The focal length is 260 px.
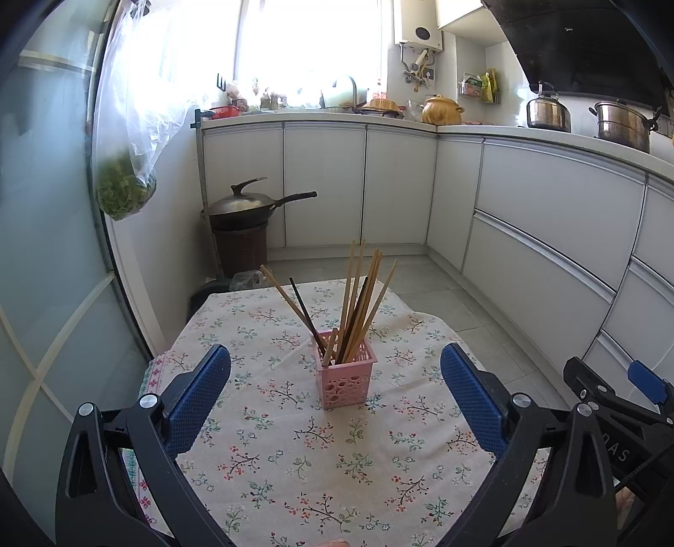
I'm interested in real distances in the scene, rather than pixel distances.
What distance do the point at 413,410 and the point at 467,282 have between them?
3.128ft

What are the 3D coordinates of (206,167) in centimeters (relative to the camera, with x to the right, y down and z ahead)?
(-63.0, -52.2, 106.6)

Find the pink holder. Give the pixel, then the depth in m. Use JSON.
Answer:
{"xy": [346, 381], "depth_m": 0.331}

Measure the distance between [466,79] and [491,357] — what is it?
5.231 ft

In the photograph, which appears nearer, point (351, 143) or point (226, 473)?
point (226, 473)

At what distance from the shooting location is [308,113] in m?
1.038

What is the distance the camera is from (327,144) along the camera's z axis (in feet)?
3.721

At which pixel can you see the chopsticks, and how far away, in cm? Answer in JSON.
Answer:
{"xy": [358, 303], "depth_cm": 36.5}

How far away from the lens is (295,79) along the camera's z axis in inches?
55.11

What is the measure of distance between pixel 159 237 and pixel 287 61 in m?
1.558

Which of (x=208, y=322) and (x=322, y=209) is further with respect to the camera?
(x=322, y=209)

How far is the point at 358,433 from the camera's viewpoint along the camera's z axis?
31.5cm

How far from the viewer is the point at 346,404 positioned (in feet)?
1.175

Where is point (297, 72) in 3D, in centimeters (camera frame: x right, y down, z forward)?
(-27.7, -141.0, 138.7)

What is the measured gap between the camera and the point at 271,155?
1.112 meters

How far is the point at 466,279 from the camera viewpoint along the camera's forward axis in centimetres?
113.9

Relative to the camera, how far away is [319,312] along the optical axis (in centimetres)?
56.1

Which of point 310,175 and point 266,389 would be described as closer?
point 266,389

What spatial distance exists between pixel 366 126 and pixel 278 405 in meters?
1.221
